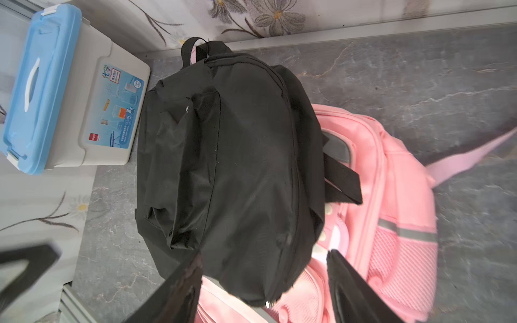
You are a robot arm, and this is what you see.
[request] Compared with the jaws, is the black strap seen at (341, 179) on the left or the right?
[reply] Right
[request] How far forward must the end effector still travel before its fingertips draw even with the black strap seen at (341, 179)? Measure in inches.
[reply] ~4.1 in
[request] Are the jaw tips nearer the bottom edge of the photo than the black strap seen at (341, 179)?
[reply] Yes
